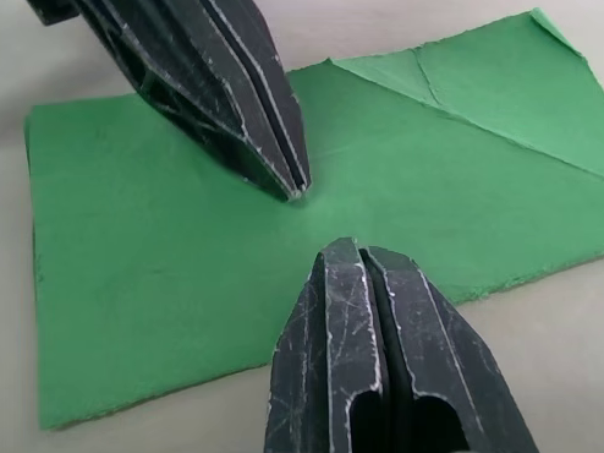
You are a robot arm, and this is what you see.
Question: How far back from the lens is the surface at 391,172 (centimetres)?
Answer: 12.0

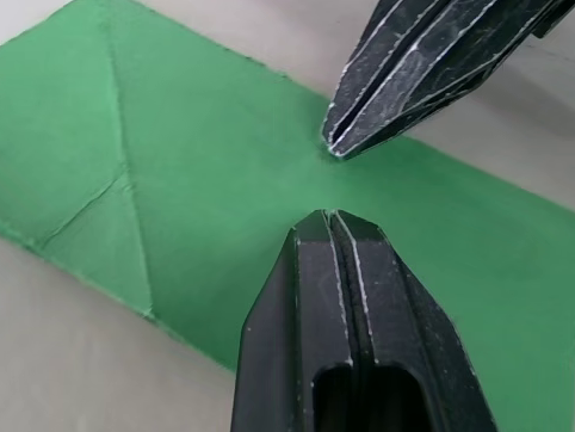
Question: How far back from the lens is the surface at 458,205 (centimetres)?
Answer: 11.1

